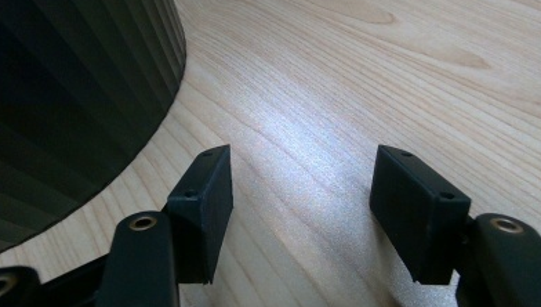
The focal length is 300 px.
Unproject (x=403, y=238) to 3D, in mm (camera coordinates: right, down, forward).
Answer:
(34, 22, 77)

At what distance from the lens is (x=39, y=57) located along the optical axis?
8.2 centimetres

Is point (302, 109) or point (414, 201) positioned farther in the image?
point (302, 109)

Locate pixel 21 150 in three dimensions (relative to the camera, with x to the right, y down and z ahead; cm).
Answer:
(-7.5, -0.1, 9.0)

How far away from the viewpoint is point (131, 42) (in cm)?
10.8

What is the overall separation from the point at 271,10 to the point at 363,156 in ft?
0.353

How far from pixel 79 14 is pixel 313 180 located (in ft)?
0.302

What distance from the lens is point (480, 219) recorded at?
64 mm

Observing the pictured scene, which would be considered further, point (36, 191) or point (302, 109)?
point (302, 109)

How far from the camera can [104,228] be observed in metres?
0.115

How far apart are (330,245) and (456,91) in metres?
0.088

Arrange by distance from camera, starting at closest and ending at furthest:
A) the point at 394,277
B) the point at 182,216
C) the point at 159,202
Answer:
the point at 182,216 → the point at 394,277 → the point at 159,202

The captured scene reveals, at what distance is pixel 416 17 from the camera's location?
15.7 centimetres

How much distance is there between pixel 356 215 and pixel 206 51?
115mm

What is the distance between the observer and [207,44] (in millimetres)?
164

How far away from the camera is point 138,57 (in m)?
0.113

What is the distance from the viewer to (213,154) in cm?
9.0

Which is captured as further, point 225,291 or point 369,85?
point 369,85

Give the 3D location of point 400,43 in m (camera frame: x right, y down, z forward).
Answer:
(0.065, -0.054, 0.148)

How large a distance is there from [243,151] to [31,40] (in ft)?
0.247

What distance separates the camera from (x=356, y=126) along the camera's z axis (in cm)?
12.5

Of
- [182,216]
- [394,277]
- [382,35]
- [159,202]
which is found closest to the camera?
[182,216]
